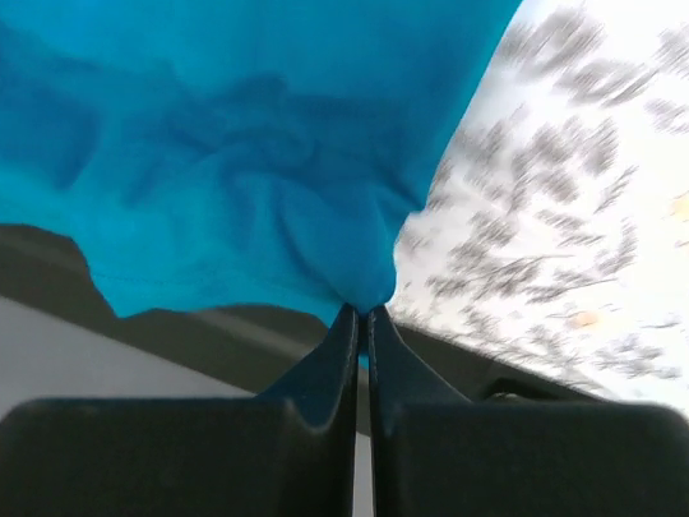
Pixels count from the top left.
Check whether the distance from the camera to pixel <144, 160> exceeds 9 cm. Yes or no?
yes
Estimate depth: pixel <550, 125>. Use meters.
0.163 m
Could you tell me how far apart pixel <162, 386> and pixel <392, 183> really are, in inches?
10.5 in
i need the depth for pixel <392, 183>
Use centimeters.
18.4 cm
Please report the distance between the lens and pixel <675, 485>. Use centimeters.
3.0 cm
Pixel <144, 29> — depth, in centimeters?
18.1 cm
